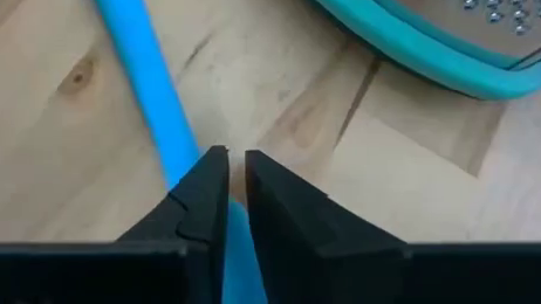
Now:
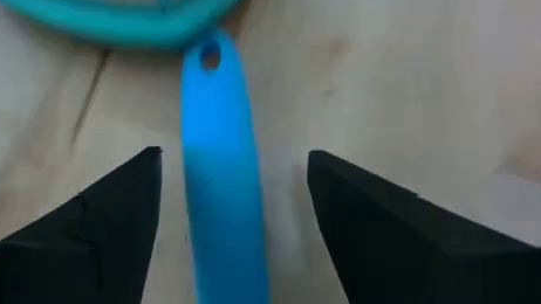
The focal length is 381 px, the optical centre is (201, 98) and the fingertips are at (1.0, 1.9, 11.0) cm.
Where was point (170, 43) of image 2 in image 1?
[500, 94]
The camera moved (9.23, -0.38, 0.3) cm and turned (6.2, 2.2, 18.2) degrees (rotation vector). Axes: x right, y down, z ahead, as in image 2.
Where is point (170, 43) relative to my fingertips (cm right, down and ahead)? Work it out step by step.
In image 1: (500, 94)
Lens distortion: small
With the camera's turn undone = (500, 94) rotated by (-6.2, -2.2, -18.2) degrees = (466, 46)
Parallax in x = 466 - 170 = 296 px
Pixels from centre = 466 - 201 = 265 px
Depth = (focal length × move right - pixels from centre × move ahead) / parallax = (381 × 9.23 - 265 × 0.3) / 296 = (3516.63 - 79.5) / 296 = 3437.13 / 296 = 11.6 cm
Right of the camera = (x - centre x) × depth / focal length = (170 - 201) × 11.6 / 381 = -0.9 cm
Down from the camera = (y - centre y) × depth / focal length = (43 - 98) × 11.6 / 381 = -1.7 cm
Offset = (right, down, depth) - fingertips = (-0.9, -1.7, 11.6) - (1.0, 1.9, 11.0) = (-1.9, -3.6, 0.6) cm
Between the fingers? no
